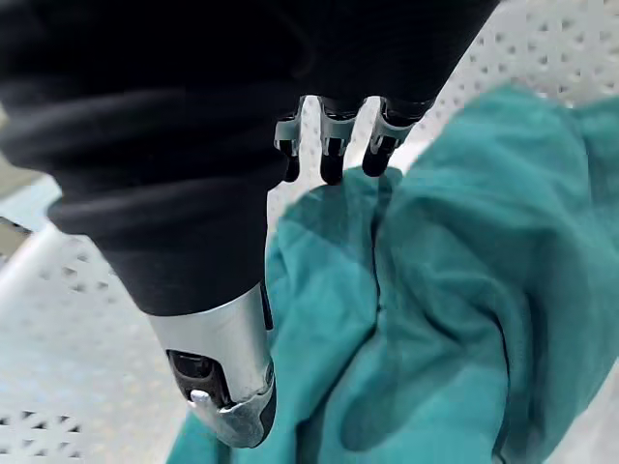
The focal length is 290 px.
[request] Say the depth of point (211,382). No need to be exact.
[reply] 0.07 m.
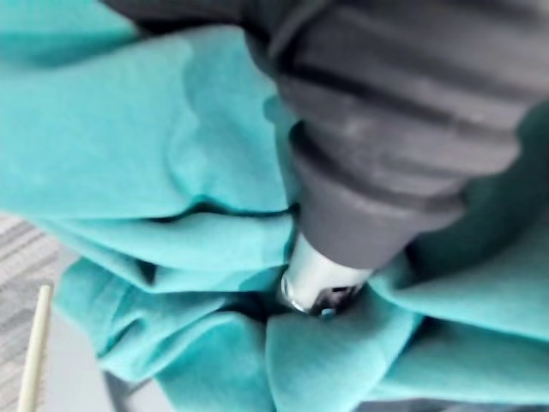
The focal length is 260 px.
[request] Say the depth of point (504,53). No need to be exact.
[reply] 0.04 m.
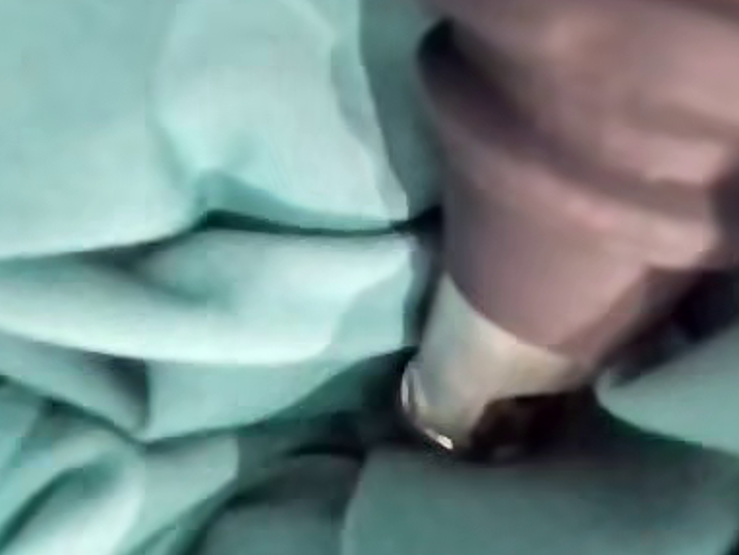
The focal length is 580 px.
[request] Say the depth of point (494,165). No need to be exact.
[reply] 0.06 m.
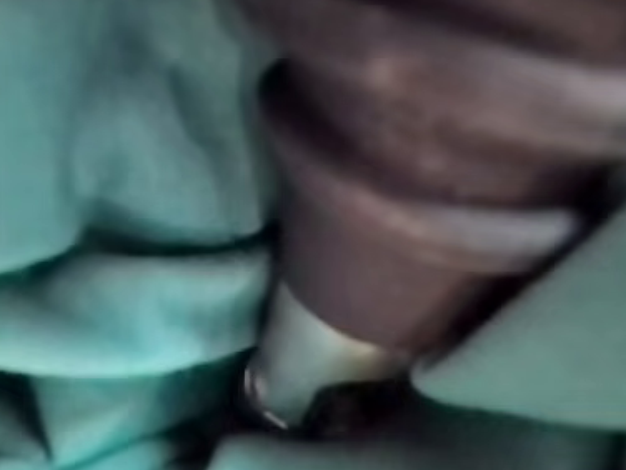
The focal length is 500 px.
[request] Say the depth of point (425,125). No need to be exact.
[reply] 0.07 m.
